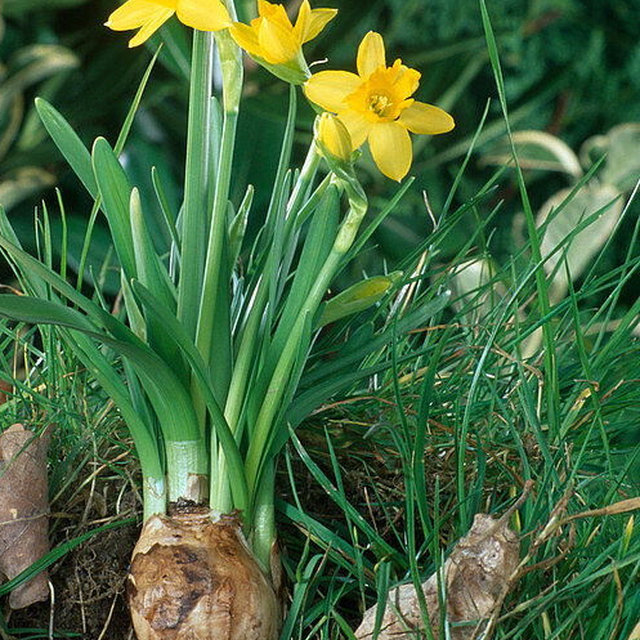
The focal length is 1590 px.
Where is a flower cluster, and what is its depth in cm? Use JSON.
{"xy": [204, 9], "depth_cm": 36.1}
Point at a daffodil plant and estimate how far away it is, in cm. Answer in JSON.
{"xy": [211, 259], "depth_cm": 39.1}
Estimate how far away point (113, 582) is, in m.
0.403
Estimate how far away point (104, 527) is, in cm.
40.9
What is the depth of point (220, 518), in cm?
38.9
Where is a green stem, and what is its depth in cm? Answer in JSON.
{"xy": [300, 340], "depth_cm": 38.4}
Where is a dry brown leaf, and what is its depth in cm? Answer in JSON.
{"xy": [428, 625], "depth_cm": 36.3}
